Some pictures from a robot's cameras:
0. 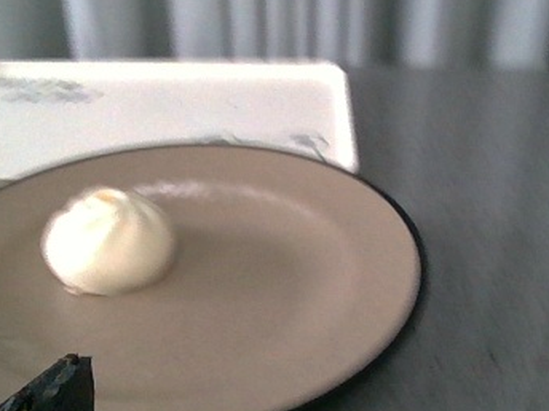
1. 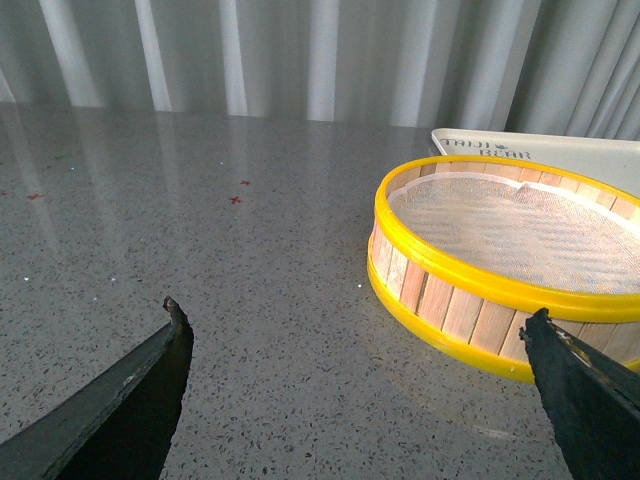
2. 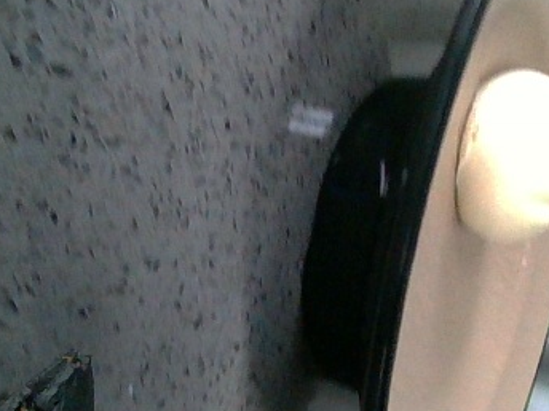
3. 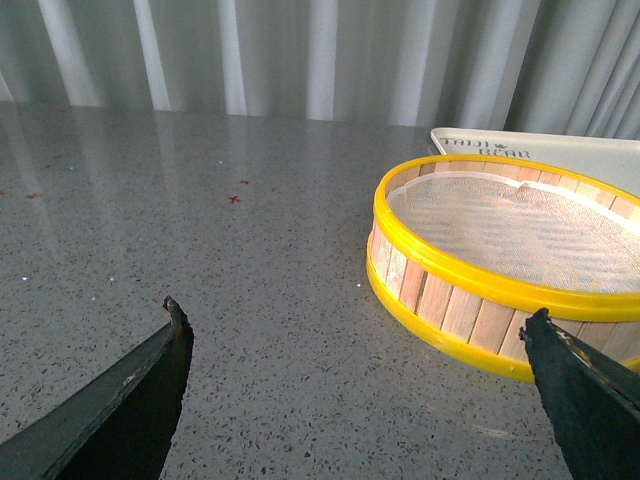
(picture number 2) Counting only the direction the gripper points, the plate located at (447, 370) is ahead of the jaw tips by 11 centimeters.
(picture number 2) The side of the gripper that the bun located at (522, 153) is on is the right.
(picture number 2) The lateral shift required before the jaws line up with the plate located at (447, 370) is 5 centimeters right.
